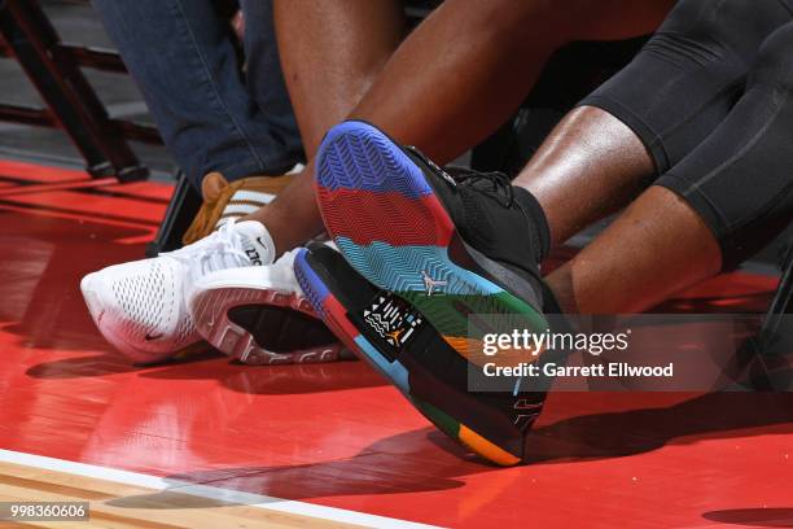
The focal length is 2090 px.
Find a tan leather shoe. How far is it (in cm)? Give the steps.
Location: (231, 201)
Edge pixels: (182, 237), (292, 175)
Apparent span = sqrt((292 - 182)^2 + (237 - 175)^2) = 126 px
Actual span: about 15.0 cm
Distance from the camera = focal length * actual span / apparent span = 2090 * 15.0 / 126 = 248.8 cm
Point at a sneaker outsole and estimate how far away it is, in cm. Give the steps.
Location: (390, 366)
Edge pixels: (294, 270), (512, 464)
Apparent span = sqrt((512 - 294)^2 + (464 - 270)^2) = 292 px
Actual span: about 26.4 cm
Distance from the camera = focal length * actual span / apparent span = 2090 * 26.4 / 292 = 189.0 cm
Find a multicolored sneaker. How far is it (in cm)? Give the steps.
Location: (416, 359)
Edge pixels: (297, 256), (525, 453)
Apparent span = sqrt((525 - 297)^2 + (453 - 256)^2) = 301 px
Actual span: about 27.1 cm
Distance from the camera = focal length * actual span / apparent span = 2090 * 27.1 / 301 = 188.2 cm
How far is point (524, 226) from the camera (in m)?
1.899
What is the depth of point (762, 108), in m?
1.976
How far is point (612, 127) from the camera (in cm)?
201.0
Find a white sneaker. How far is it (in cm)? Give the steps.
Location: (163, 292)
Edge pixels: (101, 331), (264, 230)
Apparent span = sqrt((264 - 101)^2 + (331 - 230)^2) = 192 px
Actual span: about 20.4 cm
Distance from the camera = focal length * actual span / apparent span = 2090 * 20.4 / 192 = 222.1 cm
